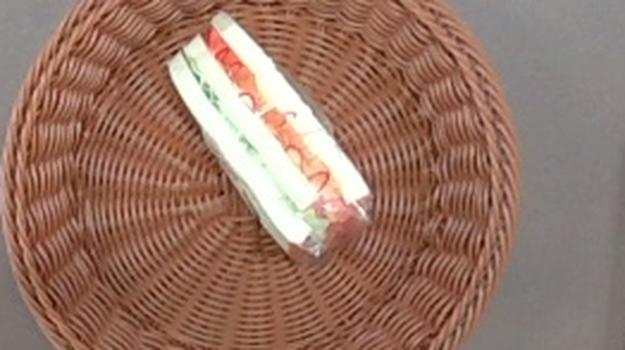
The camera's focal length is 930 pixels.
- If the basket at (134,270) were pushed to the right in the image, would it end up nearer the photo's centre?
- Yes.
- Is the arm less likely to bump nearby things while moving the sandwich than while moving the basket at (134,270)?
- Yes.
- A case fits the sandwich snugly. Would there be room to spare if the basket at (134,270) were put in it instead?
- No.
